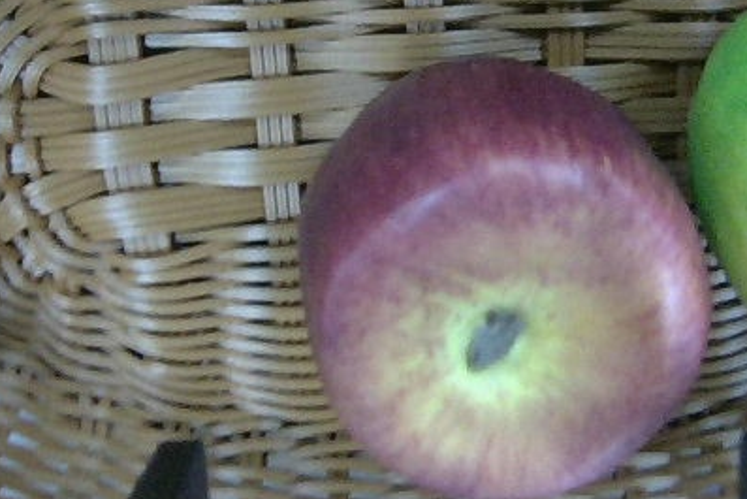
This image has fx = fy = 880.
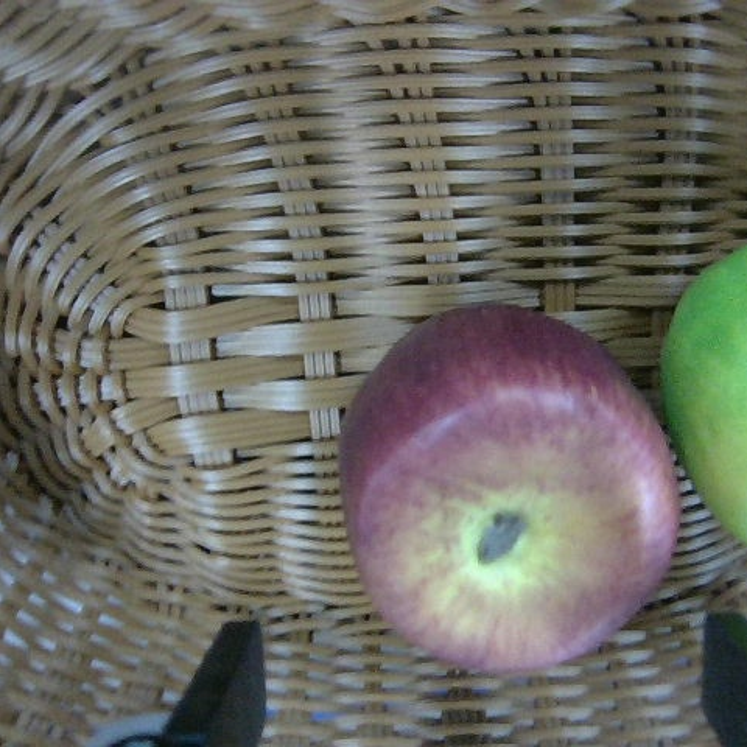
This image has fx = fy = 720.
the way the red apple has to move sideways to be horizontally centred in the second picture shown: left.
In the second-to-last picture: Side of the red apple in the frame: right.
